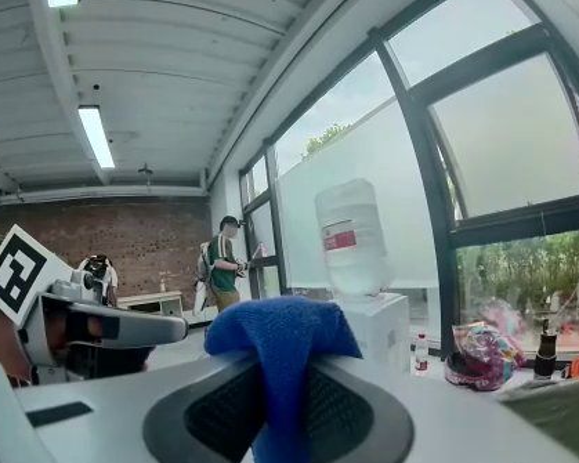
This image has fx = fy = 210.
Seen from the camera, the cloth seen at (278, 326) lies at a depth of 92 millimeters.
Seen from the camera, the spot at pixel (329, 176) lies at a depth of 1781 millimeters.
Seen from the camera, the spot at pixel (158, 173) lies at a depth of 3300 millimeters.
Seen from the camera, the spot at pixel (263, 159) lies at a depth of 2788 millimeters.
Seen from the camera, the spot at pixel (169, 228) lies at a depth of 3458 millimeters.
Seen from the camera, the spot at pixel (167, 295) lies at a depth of 2940 millimeters.
